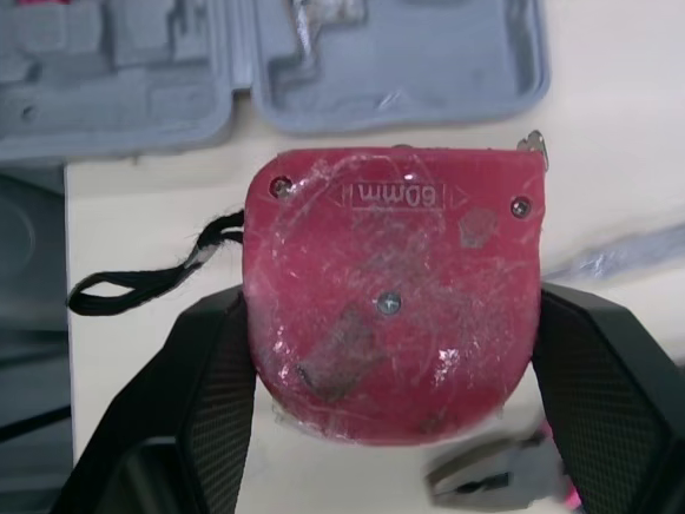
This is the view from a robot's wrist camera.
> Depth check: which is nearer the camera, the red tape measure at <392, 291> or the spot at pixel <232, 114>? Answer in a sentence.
Pretty sure it's the red tape measure at <392, 291>.
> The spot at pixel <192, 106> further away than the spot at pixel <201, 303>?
yes
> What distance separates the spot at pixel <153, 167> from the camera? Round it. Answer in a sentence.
Its depth is about 20 centimetres.
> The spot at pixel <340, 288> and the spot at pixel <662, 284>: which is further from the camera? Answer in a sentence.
That's the spot at pixel <662, 284>.
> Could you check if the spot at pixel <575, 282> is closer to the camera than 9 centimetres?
no
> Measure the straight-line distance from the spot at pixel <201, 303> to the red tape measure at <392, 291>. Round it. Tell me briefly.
About 4 centimetres, straight-line.
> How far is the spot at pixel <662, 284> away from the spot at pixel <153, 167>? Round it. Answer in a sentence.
The distance is about 23 centimetres.
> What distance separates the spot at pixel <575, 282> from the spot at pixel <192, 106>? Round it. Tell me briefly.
18 centimetres
